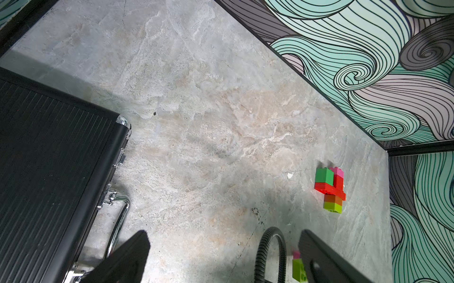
**Question:** If the next step is grabbing the lime brick @ (298, 269), which way, right or left in the camera image, should the gripper head?
(a) left
(b) right
**Answer:** b

**Question:** If the camera were level and pointing due north, would the lime brick @ (298, 269) be toward the east or west?
(a) west
(b) east
**Answer:** b

